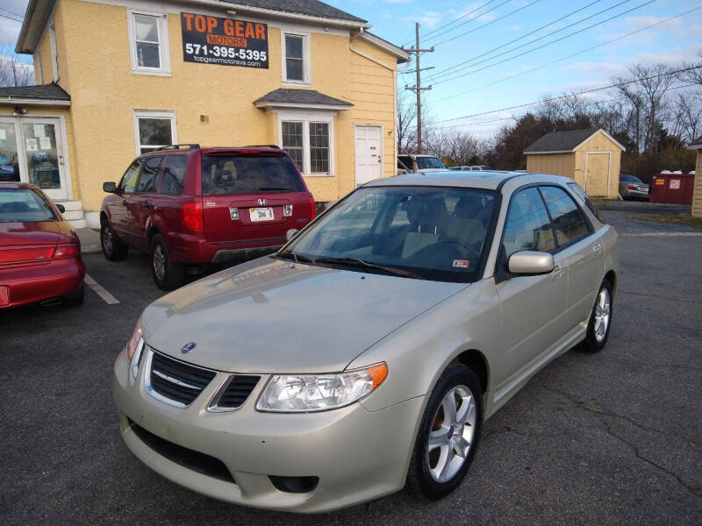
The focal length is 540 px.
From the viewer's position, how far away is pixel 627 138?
50719 mm

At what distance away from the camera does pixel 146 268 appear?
859 cm

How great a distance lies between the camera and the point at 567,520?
98.4 inches

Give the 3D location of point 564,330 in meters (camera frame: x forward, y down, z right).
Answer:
(3.95, 0.49, 1.56)

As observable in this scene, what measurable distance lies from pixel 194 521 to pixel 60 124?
13.2 meters

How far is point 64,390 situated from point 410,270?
2.72m

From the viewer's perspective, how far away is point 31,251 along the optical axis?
5270mm

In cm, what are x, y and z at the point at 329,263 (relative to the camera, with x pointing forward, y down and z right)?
(346, 0, -14)

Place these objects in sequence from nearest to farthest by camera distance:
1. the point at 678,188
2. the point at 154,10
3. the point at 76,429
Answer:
1. the point at 76,429
2. the point at 154,10
3. the point at 678,188

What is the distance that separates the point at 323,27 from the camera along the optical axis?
52.2ft

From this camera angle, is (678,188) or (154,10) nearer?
(154,10)

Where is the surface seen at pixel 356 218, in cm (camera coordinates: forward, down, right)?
(395, -32, 4)

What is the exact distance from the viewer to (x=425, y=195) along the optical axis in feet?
12.2

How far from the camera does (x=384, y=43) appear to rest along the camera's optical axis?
17031 mm

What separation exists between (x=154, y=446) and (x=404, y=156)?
64.9 feet

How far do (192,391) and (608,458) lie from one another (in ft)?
7.60

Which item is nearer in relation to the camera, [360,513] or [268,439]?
[268,439]

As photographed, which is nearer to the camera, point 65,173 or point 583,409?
point 583,409

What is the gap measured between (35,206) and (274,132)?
31.1 ft

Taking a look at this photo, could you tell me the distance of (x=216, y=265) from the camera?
7672 mm

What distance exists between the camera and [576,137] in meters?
30.6

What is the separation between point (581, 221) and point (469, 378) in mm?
2350

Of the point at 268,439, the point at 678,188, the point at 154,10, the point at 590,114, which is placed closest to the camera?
the point at 268,439
